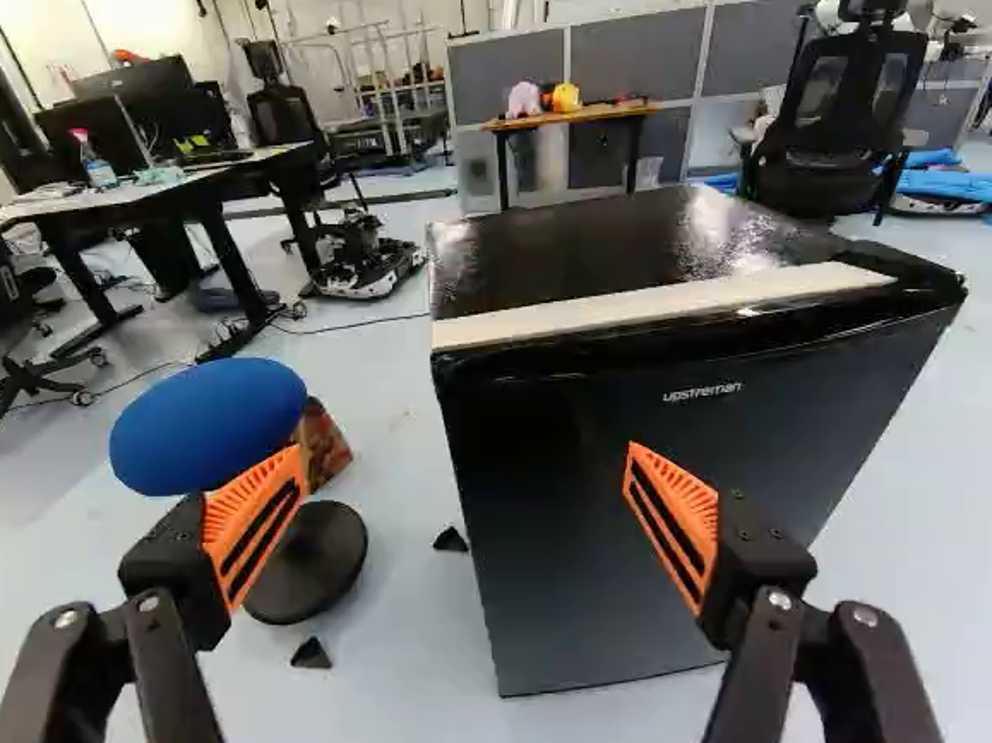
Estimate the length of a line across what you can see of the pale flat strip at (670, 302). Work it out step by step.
Physical size: about 40.3 cm
Edge pixels: (432, 339), (869, 272)
Size in the image = sqrt((869 - 432)^2 + (339 - 272)^2) = 442 px
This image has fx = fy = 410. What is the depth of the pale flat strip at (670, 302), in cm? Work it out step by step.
Distance from the camera = focal length * physical size / size in the image = 410 * 40.3 / 442 = 37.4 cm
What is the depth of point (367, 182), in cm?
473.8
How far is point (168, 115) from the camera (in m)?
1.761
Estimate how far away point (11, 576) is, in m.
1.122
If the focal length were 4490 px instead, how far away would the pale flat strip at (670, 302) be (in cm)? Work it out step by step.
Distance from the camera = focal length * physical size / size in the image = 4490 * 40.3 / 442 = 409.4 cm
